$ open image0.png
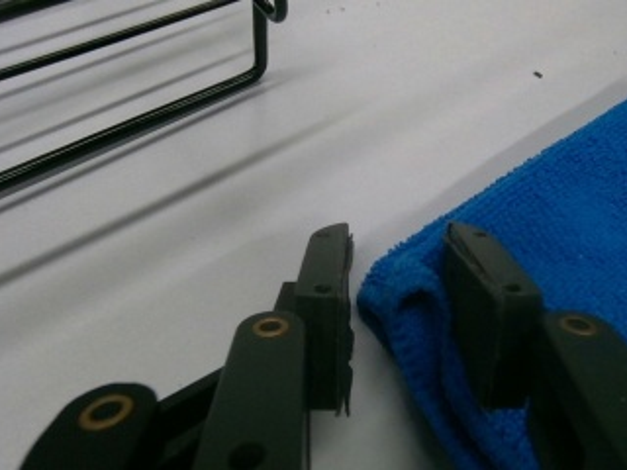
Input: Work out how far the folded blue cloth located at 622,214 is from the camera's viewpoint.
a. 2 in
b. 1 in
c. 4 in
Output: c. 4 in
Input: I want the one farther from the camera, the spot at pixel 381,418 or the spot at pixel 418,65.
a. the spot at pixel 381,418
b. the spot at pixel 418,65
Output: b. the spot at pixel 418,65
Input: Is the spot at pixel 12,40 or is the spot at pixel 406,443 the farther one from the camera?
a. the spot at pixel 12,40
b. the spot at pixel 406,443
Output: a. the spot at pixel 12,40
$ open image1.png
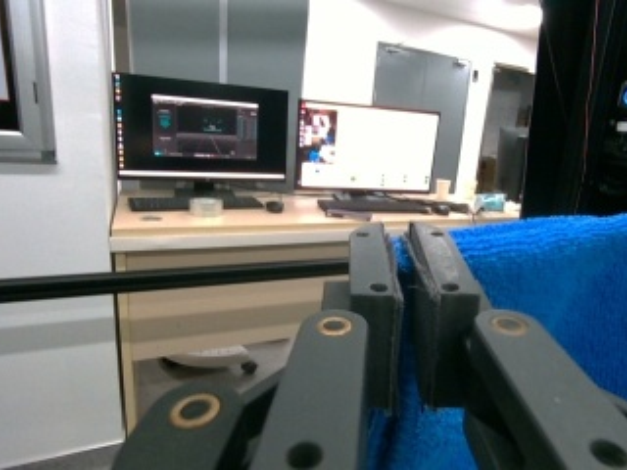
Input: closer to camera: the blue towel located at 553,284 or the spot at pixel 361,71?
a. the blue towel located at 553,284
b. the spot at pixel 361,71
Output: a. the blue towel located at 553,284
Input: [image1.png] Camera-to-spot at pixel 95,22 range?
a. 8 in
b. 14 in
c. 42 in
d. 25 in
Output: c. 42 in
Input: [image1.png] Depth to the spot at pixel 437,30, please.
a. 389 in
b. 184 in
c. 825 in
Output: b. 184 in
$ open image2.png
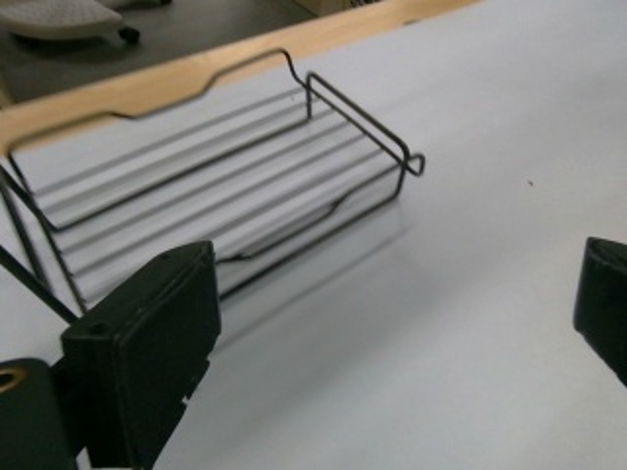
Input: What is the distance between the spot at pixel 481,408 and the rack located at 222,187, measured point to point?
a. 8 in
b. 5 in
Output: a. 8 in
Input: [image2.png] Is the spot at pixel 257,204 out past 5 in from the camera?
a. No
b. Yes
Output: b. Yes
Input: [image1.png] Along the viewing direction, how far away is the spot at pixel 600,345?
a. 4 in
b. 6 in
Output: b. 6 in
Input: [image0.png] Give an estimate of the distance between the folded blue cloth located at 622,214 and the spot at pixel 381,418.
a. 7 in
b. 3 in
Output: b. 3 in
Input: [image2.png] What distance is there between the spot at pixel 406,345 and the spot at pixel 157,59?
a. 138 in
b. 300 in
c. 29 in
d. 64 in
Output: d. 64 in
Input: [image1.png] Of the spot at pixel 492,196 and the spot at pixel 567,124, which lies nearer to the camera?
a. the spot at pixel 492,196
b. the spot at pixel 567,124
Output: b. the spot at pixel 567,124
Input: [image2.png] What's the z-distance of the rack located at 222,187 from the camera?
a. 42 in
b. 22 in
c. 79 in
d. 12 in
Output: d. 12 in
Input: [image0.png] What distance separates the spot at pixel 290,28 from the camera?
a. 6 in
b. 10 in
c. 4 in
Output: a. 6 in
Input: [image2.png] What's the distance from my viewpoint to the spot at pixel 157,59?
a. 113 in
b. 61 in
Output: b. 61 in
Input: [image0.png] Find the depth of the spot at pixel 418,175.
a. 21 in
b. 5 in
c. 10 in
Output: b. 5 in
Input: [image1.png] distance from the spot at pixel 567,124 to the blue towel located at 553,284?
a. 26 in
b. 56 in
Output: b. 56 in
